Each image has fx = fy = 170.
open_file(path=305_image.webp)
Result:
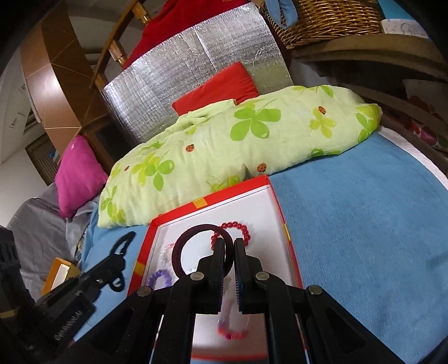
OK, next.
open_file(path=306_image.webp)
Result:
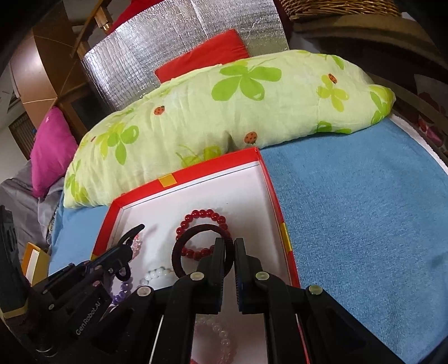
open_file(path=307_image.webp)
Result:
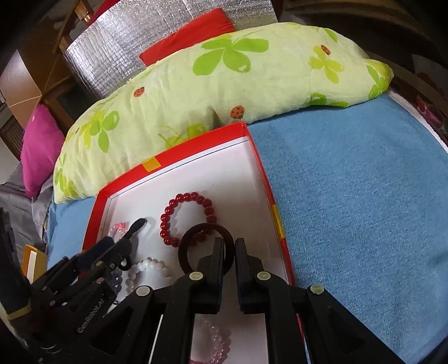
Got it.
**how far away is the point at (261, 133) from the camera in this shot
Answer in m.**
0.210 meters

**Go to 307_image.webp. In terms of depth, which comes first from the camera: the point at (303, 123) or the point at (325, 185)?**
the point at (325, 185)

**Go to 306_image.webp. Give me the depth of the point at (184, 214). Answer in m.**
0.214 meters

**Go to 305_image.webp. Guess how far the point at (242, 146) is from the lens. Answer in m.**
0.296 meters

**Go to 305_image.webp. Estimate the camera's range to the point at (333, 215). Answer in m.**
0.211 meters

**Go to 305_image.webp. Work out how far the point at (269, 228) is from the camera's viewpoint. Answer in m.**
0.241 meters

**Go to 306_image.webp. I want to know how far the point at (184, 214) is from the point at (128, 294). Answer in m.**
0.129 meters

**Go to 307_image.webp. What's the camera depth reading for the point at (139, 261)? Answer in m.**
0.165 meters

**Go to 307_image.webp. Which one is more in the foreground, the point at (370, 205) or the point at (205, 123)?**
the point at (370, 205)

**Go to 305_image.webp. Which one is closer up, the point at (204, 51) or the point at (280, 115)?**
the point at (280, 115)

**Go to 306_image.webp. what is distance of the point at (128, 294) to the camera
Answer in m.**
0.160 meters

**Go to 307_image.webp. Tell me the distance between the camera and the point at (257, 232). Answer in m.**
0.140 meters

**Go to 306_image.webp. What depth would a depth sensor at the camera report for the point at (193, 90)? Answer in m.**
0.214 meters

